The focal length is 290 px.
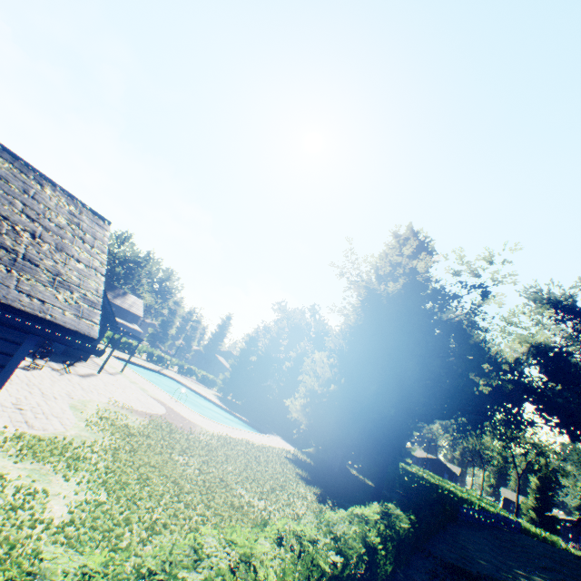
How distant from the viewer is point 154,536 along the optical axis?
6.43 m

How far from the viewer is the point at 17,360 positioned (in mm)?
4020

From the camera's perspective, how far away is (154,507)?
24.6 feet

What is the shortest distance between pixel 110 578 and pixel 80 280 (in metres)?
4.15

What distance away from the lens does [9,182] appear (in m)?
5.02

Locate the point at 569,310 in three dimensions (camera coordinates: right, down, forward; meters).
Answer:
(32.49, 2.27, 33.81)

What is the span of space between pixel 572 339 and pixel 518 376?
7715 millimetres

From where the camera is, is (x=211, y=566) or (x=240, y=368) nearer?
(x=211, y=566)

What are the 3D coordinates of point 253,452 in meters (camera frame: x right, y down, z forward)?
(-2.33, 10.25, 18.38)

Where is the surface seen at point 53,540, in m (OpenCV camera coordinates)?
(-4.20, 4.42, 5.14)

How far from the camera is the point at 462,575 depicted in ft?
43.6

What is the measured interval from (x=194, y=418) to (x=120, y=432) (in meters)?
9.44

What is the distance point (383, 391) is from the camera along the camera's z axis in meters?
23.9

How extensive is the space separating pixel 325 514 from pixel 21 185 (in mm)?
9318

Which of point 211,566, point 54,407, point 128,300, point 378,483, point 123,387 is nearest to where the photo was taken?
point 211,566

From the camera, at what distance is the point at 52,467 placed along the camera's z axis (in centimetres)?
728

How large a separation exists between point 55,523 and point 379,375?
23.1 metres

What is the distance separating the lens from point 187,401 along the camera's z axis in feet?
120

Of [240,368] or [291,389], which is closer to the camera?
[291,389]

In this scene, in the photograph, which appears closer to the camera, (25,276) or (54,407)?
(25,276)

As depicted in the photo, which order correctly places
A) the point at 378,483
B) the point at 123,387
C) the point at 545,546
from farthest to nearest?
the point at 545,546 > the point at 378,483 > the point at 123,387

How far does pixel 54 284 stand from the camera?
4480mm

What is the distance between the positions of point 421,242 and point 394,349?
10.8 metres
